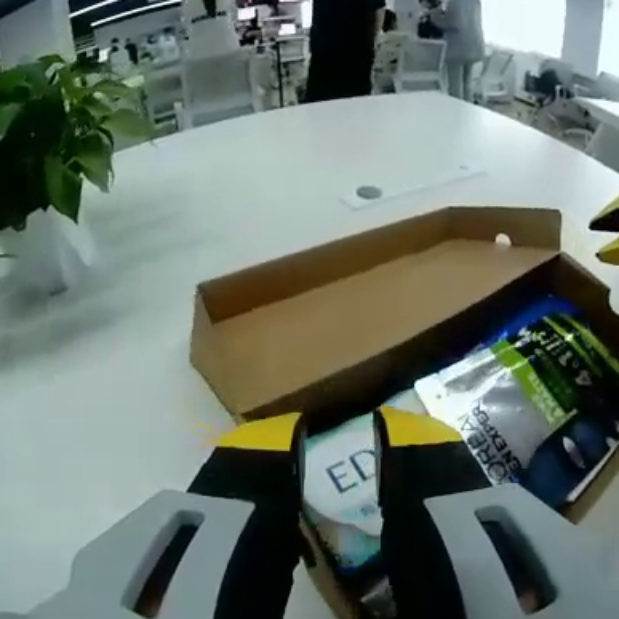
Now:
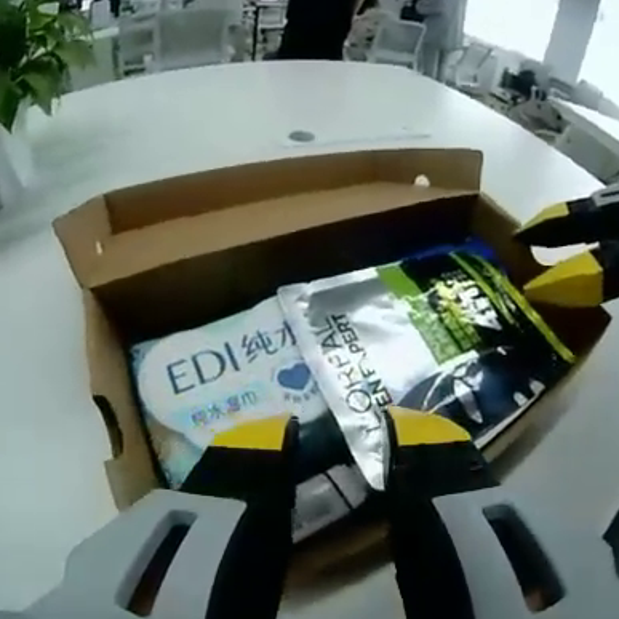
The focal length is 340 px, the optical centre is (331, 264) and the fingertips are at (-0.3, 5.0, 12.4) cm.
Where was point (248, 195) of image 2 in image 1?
[338, 272]
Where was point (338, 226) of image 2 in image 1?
[456, 315]
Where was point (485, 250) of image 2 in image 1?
[570, 307]
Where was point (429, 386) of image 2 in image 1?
[545, 447]
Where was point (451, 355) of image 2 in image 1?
[559, 417]
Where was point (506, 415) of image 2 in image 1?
[600, 458]
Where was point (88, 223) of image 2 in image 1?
[201, 331]
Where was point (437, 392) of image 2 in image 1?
[552, 451]
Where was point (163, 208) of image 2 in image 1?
[259, 293]
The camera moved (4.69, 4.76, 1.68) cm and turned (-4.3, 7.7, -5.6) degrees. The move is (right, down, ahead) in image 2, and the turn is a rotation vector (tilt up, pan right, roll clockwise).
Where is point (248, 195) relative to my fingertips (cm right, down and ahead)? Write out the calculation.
In image 1: (338, 272)
Lens distortion: small
Corrected for the turn = (338, 272) rotated by (4.3, -7.7, 5.6) degrees = (293, 245)
Shift in y = 245 - 195 = 50 px
Pixels from centre = 245 - 264 = -19 px
Depth = (focal length * move down - pixels from centre * move ahead) / shift = (340 * 4.76 - (-19) * 1.68) / 50 = (1618.4 - (-31.92)) / 50 = 1650.32 / 50 = 33.0 cm
Right of the camera: about -8.3 cm
Down from the camera: about -6.9 cm
From the fingertips = (right, down, depth) - fingertips = (-8.3, -6.9, 33.0) - (-0.3, 5.0, 12.4) = (-8.0, -11.9, 20.6) cm
Between the fingers? no
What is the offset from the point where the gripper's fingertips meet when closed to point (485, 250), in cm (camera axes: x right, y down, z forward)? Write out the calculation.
In image 1: (570, 307)
Lens distortion: too large to triangulate
Depth: about 25.4 cm
Right of the camera: about 12.5 cm
Down from the camera: about -1.2 cm
From the fingertips = (right, down, depth) - fingertips = (12.5, -1.2, 25.4) - (-0.3, 5.0, 12.4) = (12.8, -6.2, 13.0) cm
Between the fingers? no
